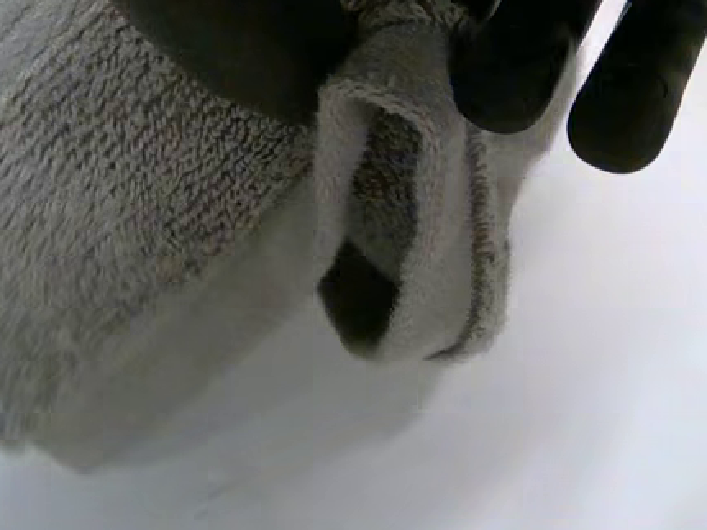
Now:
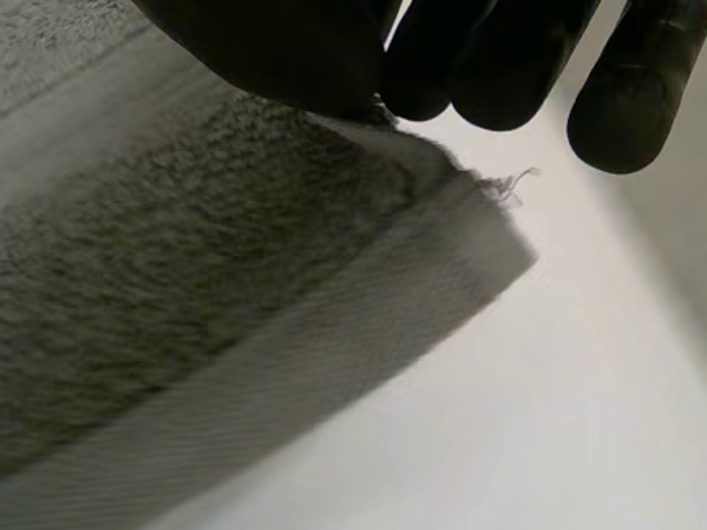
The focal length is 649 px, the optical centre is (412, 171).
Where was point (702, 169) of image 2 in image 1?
out of view
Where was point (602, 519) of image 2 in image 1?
out of view
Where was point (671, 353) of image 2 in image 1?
out of view
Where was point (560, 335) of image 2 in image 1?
out of view
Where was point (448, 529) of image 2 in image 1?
out of view
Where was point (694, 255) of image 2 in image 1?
out of view
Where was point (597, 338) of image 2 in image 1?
out of view
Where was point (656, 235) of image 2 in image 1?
out of view
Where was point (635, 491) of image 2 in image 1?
out of view
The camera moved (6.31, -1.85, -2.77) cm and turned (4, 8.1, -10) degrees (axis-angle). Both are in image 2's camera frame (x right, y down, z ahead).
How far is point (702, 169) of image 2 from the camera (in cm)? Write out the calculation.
In image 1: out of view, so can't triangulate
Depth ≈ 55.6 cm
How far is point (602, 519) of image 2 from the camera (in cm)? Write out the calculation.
In image 1: out of view, so can't triangulate
Depth ≈ 37.5 cm
